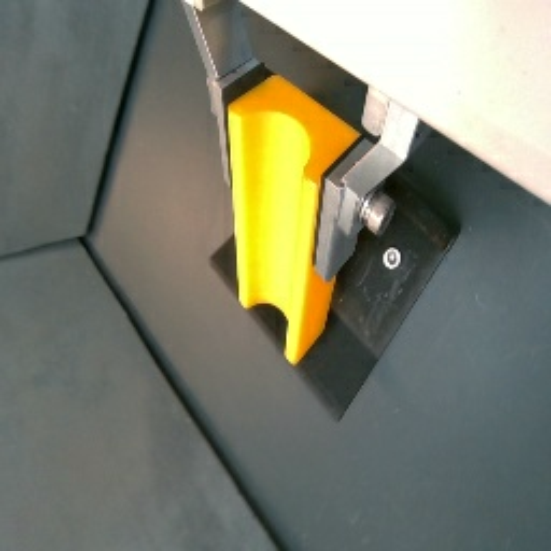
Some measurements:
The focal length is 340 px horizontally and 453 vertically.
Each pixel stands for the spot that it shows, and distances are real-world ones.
> Based on this photo, what's the distance between point (74, 87) and point (308, 450)? Roughly is fine. Reply in plain English.
Somewhere around 32 cm.
> Figure out whether point (317, 410) or point (74, 87) is nearer the camera. Reply in plain English.
Pretty sure it's point (317, 410).
> does point (308, 450) sit closer to the lens than point (121, 313) does
Answer yes or no.
yes
> How far off is point (151, 351) from point (414, 300)? Roughly is fine. Reply in plain English.
roughly 25 cm
